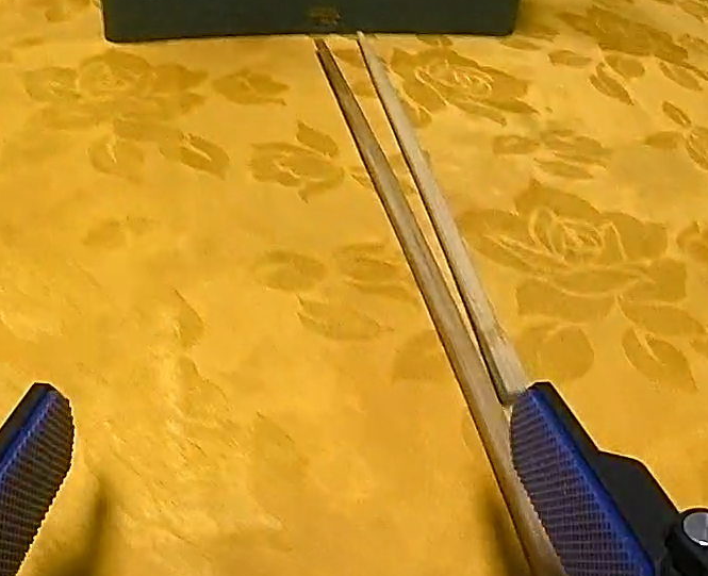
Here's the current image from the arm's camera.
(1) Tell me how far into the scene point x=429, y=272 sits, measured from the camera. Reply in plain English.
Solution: It's about 19.5 cm away.
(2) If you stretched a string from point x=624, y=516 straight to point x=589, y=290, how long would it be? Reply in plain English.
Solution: Straight line: 12.7 cm.
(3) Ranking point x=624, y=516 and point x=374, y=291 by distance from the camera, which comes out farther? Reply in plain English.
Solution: I'd go with point x=374, y=291.
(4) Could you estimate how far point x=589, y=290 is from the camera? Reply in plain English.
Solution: 20.1 cm.
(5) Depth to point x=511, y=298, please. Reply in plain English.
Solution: 19.5 cm or so.
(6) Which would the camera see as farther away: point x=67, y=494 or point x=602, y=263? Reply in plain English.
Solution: Point x=602, y=263 is more distant.
